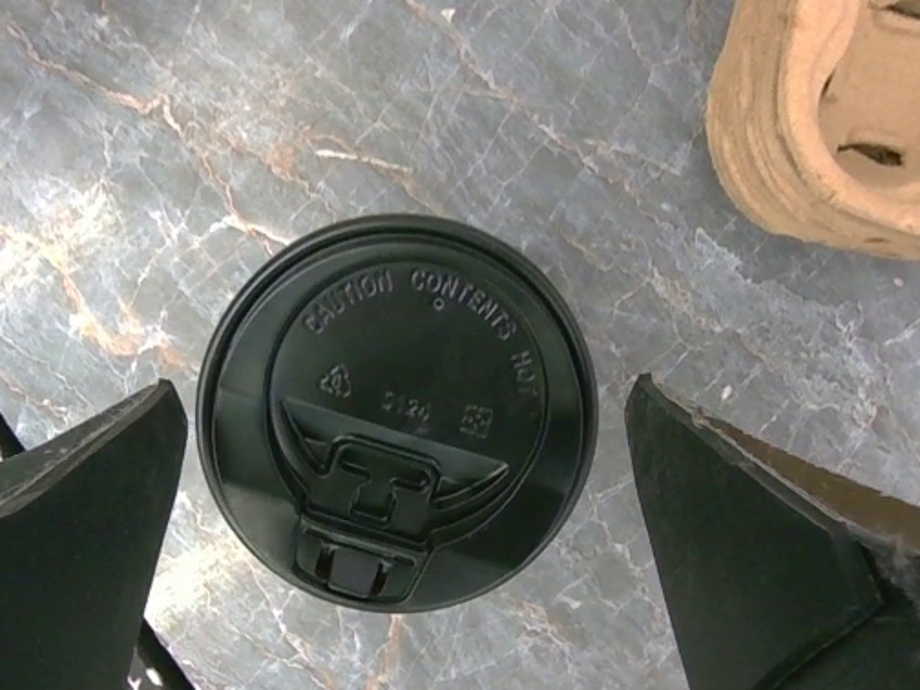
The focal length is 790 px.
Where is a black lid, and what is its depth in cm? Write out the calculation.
Location: (397, 400)
Edge pixels: (397, 216), (397, 610)
Apparent size = 610 - 216 = 394 px
True size ≈ 8.4 cm
Depth = focal length · true size / apparent size = 790 · 8.4 / 394 = 16.8 cm
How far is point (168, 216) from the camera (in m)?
0.280
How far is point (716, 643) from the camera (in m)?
0.107
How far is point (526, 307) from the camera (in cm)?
16.8
